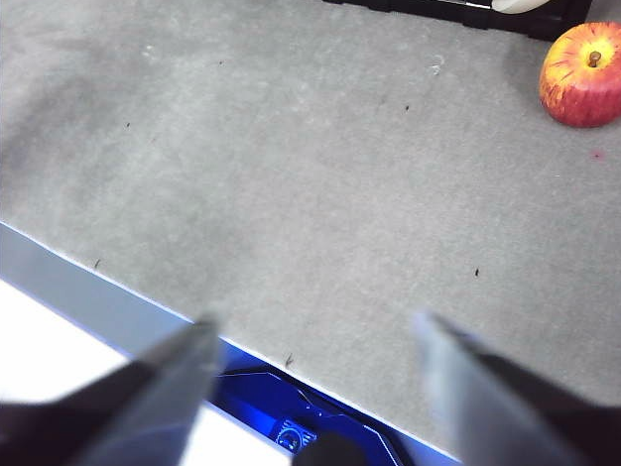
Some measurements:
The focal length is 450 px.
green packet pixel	green packet not found
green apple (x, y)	no green apple visible
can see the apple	yes
